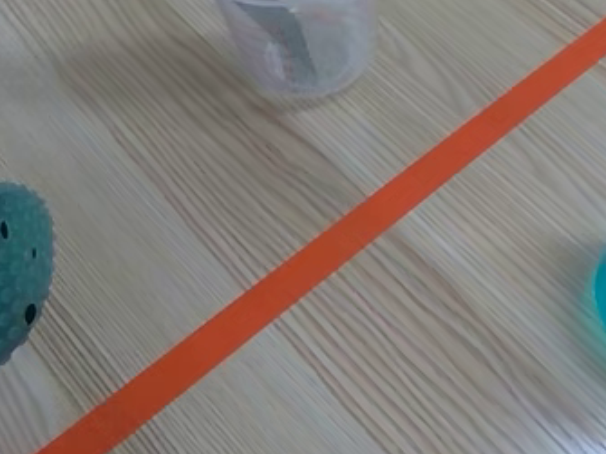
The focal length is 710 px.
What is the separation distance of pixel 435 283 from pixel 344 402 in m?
0.072

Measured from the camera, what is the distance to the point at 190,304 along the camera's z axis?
13.66 inches

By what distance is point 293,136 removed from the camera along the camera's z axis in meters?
0.389

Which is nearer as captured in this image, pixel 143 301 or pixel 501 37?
pixel 143 301

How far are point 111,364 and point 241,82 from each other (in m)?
0.169

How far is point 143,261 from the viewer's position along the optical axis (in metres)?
0.360

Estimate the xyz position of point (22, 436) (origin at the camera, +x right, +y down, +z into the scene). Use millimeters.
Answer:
(-119, 90, 325)

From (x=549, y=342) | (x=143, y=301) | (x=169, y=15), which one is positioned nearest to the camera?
(x=549, y=342)

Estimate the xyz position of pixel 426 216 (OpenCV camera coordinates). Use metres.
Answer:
(0.063, -0.006, 0.358)

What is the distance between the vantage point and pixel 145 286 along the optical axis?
1.158ft

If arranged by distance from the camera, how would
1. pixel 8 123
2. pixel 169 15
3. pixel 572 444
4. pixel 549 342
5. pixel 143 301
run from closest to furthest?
1. pixel 572 444
2. pixel 549 342
3. pixel 143 301
4. pixel 8 123
5. pixel 169 15

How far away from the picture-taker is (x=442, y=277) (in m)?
0.342

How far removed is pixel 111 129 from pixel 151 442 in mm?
171

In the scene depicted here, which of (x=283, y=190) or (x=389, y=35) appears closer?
(x=283, y=190)

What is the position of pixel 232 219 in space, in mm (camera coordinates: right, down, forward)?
(-35, -4, 367)

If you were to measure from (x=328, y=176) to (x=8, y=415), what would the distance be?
0.183m

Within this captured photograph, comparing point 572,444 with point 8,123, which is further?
point 8,123

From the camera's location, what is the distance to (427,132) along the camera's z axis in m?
0.383

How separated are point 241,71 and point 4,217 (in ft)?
1.049

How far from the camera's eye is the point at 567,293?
0.332 meters

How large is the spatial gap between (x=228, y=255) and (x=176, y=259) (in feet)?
0.083

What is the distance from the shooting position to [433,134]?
0.382m

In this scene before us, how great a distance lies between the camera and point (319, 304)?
1.119 ft
